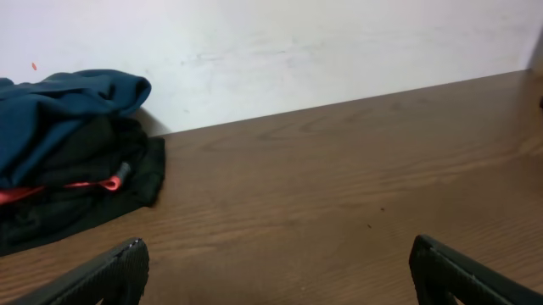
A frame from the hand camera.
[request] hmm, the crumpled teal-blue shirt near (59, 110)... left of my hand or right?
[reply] left
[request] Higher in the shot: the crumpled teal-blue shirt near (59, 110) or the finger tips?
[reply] the crumpled teal-blue shirt near (59, 110)
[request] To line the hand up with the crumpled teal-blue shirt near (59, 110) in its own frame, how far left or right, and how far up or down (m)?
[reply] left by 0.243 meters, down by 0.021 meters
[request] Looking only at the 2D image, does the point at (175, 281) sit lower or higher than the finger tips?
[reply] lower
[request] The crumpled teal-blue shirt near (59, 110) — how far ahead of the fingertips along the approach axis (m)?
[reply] 0.227 meters
